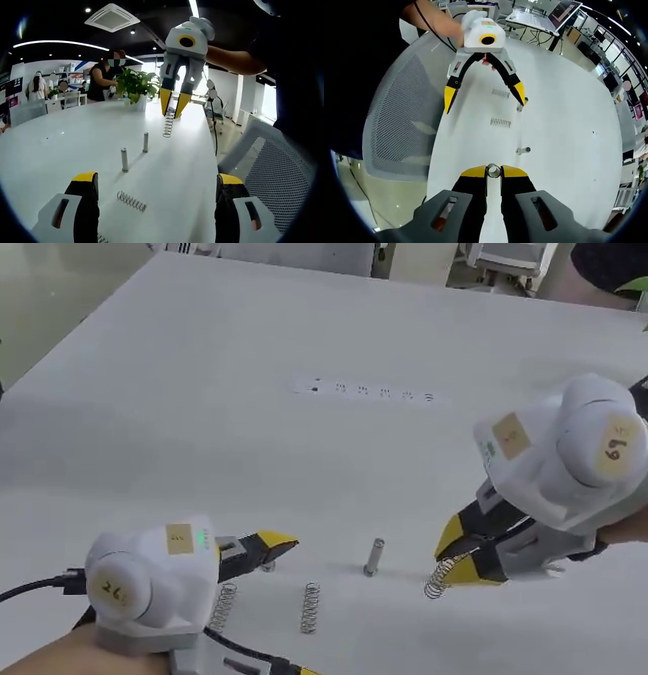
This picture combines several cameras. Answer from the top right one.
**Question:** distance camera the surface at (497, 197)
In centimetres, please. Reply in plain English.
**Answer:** Seen from the camera, the surface at (497, 197) lies at a depth of 20.8 centimetres.

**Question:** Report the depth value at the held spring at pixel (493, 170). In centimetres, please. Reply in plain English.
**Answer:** Looking through the camera, the held spring at pixel (493, 170) is about 11.9 centimetres away.

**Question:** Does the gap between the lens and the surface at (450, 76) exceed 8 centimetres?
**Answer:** yep

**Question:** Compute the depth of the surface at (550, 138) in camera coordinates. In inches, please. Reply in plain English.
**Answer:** Measured from the camera, the surface at (550, 138) is 10.9 inches away.

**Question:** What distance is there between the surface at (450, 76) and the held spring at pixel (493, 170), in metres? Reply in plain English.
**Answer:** Measured point to point, the surface at (450, 76) and the held spring at pixel (493, 170) are 0.169 metres apart.

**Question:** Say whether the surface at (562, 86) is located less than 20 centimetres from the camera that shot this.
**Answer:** nope

